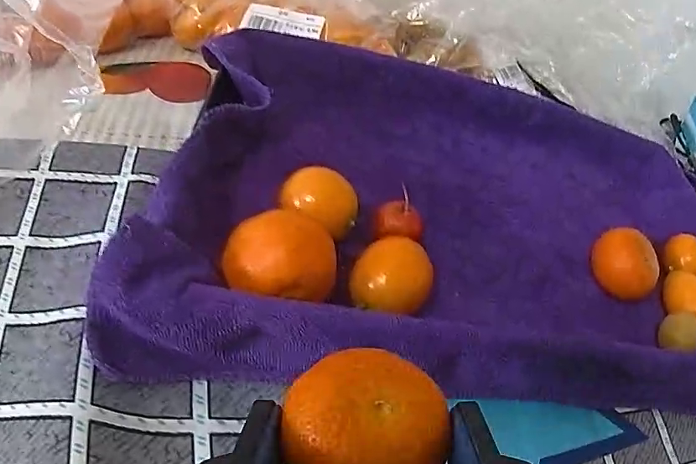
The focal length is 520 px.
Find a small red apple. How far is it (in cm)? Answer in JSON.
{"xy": [394, 218], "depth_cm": 22.7}
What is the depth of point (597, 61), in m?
0.41
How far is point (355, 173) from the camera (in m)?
0.27
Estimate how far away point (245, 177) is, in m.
0.24
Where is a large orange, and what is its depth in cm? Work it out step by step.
Location: (366, 434)
Edge pixels: (280, 430), (449, 430)
Size in pixels = 449 - 280 = 169 px
Physical size ≈ 3.6 cm
Distance = focal length * physical size / size in pixels = 520 * 3.6 / 169 = 11.1 cm
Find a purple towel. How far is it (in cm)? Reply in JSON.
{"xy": [515, 184], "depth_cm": 30.6}
